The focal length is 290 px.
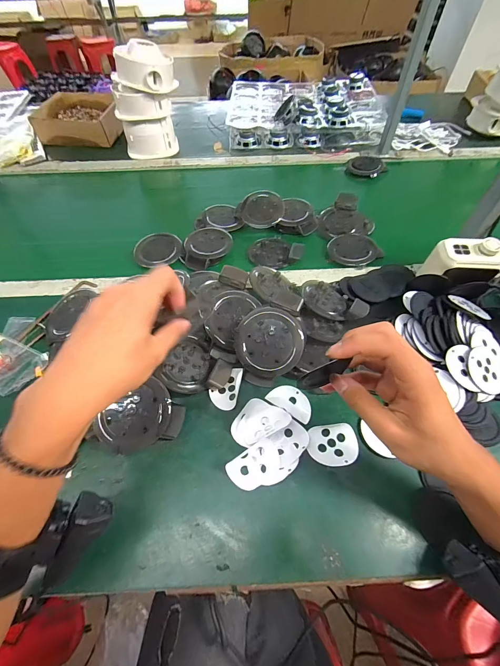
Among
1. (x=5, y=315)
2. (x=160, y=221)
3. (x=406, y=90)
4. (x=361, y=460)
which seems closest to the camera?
(x=361, y=460)

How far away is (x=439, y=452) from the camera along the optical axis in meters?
0.23

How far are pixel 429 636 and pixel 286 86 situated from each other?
142.5 centimetres

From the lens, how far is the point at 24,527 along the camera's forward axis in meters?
0.21

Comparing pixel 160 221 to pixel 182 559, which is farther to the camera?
pixel 160 221

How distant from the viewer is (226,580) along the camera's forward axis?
0.29 metres

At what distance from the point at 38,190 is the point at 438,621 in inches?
52.26

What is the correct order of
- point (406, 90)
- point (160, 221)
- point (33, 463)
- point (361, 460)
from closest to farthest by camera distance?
point (33, 463)
point (361, 460)
point (406, 90)
point (160, 221)

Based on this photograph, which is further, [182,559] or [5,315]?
[5,315]

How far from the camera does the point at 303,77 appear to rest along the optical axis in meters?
1.46

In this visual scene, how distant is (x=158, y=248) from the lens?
1.839 ft

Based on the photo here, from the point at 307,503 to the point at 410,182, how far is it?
833mm

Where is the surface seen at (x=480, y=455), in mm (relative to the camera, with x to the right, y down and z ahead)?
(189, 101, 241)

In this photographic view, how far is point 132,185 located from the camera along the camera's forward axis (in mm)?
888

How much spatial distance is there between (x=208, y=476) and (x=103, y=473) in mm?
121

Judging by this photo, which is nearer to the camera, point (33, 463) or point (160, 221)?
point (33, 463)

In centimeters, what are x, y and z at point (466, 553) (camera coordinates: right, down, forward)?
(19.6, 20.0, 26.6)

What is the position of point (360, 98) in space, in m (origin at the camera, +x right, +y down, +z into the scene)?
(0.357, -0.759, 0.950)

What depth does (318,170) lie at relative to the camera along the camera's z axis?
0.86 meters

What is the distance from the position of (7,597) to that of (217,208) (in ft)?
2.07

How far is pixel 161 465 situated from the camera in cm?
34.3

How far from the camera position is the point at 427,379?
22.7cm

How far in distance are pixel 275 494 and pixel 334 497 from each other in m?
0.07
